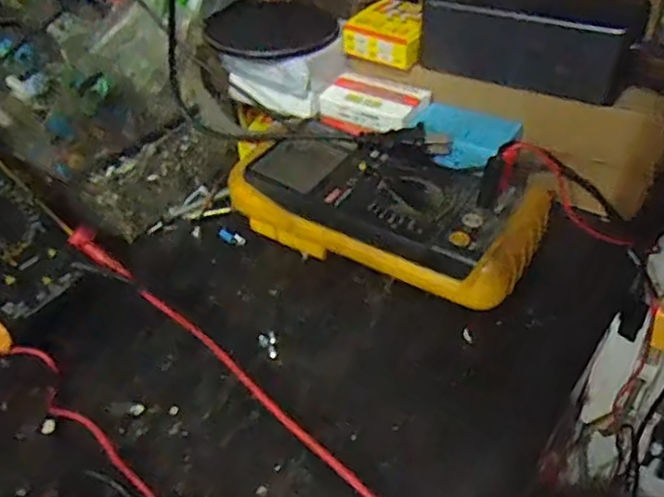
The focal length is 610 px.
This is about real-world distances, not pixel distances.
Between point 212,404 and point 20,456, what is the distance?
9.6cm

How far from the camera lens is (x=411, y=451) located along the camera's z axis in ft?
0.95

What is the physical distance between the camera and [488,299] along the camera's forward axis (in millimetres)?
334

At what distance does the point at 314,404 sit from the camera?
1.023ft

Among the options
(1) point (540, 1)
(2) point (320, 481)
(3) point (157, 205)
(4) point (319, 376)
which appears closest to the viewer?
(2) point (320, 481)

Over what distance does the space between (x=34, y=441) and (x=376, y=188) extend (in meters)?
0.24

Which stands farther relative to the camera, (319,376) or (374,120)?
(374,120)

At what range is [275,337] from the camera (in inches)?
13.61

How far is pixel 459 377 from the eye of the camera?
1.053 feet

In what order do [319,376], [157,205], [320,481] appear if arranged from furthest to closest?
[157,205], [319,376], [320,481]

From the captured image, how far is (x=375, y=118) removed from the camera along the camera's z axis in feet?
1.38

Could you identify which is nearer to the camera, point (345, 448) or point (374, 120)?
point (345, 448)

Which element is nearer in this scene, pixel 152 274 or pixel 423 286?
pixel 423 286

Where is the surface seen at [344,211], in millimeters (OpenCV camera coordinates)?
(7, -22, 368)

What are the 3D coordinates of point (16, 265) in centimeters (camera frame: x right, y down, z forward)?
(-18.0, 1.0, 35.1)

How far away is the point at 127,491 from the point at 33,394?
0.09 m

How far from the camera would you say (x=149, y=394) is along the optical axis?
32.6 centimetres

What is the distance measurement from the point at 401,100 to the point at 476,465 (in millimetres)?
242

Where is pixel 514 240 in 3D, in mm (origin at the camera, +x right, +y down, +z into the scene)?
(102, -4, 342)

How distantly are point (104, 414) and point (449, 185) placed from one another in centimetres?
24.0

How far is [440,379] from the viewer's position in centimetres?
31.9

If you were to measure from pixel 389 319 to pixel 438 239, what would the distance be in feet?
0.17

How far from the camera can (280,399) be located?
0.32 meters
